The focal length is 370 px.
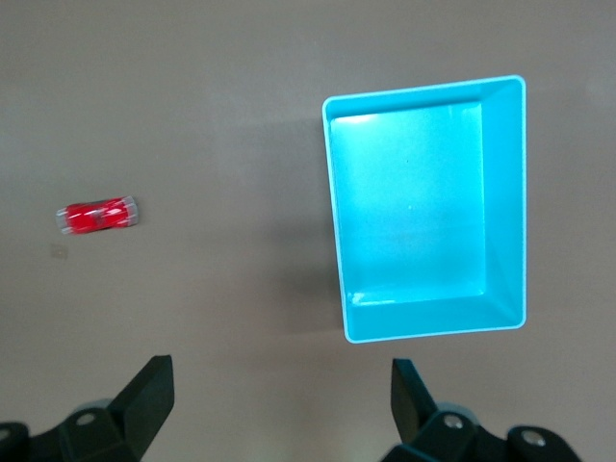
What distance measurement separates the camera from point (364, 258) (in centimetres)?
58.3

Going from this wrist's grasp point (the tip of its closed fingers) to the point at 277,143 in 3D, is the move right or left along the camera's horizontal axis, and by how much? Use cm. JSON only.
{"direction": "left", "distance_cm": 3.8}

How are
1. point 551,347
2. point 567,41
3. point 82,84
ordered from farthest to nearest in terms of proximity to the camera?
point 551,347
point 82,84
point 567,41

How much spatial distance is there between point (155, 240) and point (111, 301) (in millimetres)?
135

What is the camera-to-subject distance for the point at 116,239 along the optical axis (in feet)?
1.949

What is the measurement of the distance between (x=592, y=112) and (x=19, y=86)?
2.762 feet

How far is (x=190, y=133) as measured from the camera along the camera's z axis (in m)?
0.557

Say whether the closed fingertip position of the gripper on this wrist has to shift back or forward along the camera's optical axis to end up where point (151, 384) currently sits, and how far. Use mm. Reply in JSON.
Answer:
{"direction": "back", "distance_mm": 35}

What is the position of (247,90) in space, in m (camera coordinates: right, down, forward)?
(-0.091, -0.207, 0.543)

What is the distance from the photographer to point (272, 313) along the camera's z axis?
0.608 metres

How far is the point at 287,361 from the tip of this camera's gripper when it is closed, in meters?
0.486

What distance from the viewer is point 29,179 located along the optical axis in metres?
0.580

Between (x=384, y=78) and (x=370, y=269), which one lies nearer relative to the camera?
(x=384, y=78)

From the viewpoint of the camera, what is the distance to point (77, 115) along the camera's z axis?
1.831 ft

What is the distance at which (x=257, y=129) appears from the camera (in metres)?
0.553

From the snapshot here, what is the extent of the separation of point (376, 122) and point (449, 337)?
0.361 metres

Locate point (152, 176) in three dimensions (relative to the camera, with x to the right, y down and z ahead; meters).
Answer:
(-0.243, -0.086, 0.572)

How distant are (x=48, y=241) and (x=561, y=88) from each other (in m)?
0.817

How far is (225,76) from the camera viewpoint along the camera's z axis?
540 mm

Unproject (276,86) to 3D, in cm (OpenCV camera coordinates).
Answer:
(-4.9, -21.3, 54.0)

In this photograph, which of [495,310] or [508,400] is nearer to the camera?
[495,310]

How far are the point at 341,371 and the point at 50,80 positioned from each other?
639 millimetres

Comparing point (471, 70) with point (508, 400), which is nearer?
point (471, 70)

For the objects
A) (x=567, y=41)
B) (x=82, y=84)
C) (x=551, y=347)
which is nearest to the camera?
(x=567, y=41)

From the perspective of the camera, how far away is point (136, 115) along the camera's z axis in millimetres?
555

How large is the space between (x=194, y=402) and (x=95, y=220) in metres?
0.348

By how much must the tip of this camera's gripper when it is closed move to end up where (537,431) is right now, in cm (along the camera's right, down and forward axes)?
(7.0, -0.7, -6.7)
